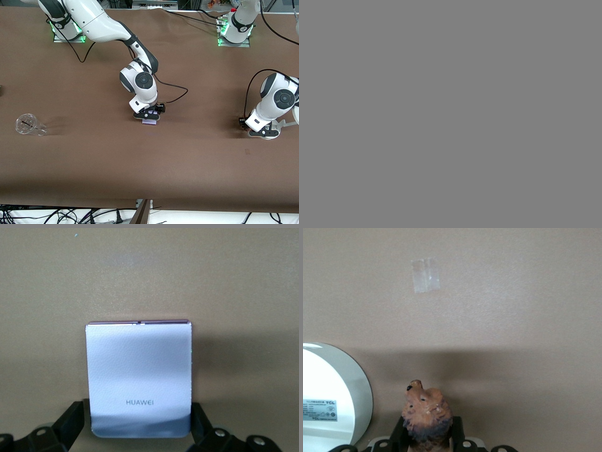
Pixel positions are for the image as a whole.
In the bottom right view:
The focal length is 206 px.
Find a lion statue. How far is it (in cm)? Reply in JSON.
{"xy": [425, 420], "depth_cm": 13.0}
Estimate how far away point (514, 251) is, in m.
0.178
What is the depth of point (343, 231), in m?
0.186
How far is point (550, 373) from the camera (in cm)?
18.8
